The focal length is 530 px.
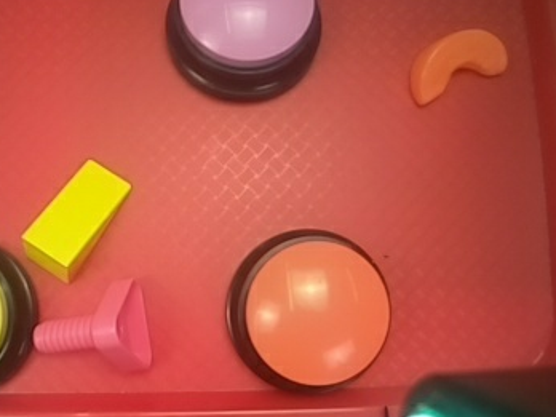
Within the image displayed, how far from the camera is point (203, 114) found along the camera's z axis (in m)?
0.310

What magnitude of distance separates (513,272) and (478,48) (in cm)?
13.0

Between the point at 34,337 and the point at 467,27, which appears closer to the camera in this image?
the point at 34,337

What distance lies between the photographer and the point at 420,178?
31.9 centimetres

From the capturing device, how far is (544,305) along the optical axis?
31.6cm

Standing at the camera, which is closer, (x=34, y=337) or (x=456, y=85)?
(x=34, y=337)

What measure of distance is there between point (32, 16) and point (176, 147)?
0.119 metres

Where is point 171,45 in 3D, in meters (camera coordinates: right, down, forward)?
(-0.061, -0.094, 0.309)

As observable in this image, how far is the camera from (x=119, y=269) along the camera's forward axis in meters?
0.286

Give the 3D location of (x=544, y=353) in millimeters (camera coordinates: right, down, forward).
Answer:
(154, 83, 310)

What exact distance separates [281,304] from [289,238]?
38 mm

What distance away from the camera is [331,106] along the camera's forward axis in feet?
1.051

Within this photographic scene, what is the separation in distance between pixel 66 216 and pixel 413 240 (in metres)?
0.195

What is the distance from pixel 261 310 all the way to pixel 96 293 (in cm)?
9.6

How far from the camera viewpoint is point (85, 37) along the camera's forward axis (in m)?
0.309

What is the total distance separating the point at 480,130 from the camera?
12.99 inches

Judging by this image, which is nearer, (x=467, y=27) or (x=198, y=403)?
(x=198, y=403)

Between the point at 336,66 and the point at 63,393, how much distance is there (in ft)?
0.803

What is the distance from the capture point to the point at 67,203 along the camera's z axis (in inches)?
11.01

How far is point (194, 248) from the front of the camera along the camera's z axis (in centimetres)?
29.4

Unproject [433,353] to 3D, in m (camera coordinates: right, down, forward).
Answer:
(0.088, 0.081, 0.300)
